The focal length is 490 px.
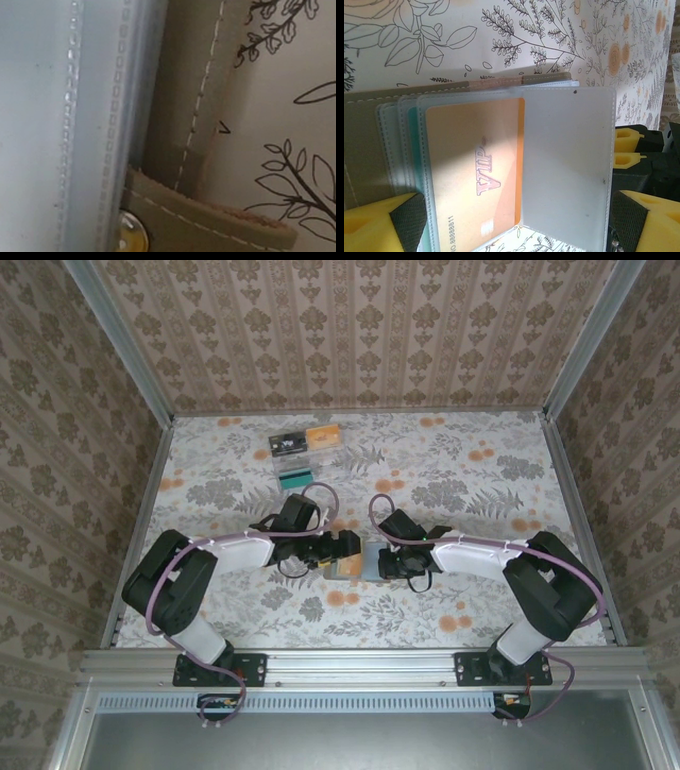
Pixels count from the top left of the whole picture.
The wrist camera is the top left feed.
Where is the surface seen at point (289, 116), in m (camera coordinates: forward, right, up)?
(0.084, 0.020, 0.001)

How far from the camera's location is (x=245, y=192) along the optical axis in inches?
3.39

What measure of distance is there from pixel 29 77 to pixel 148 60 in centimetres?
1.9

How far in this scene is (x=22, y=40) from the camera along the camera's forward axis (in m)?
0.077

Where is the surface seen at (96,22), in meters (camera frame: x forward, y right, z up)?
(0.074, -0.011, 0.016)

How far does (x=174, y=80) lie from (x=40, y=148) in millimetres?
25

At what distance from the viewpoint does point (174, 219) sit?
0.254ft

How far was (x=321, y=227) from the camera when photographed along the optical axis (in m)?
0.085

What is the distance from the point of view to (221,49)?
0.082 meters

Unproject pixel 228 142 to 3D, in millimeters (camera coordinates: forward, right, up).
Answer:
(86, 10, -3)

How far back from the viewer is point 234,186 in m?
0.086

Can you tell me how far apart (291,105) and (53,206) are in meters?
0.043

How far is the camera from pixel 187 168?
0.280ft

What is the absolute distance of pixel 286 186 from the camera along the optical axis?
0.279ft

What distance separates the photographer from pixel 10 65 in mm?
78

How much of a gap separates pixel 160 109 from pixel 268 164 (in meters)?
0.021

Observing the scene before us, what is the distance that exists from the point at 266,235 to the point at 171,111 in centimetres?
2.5
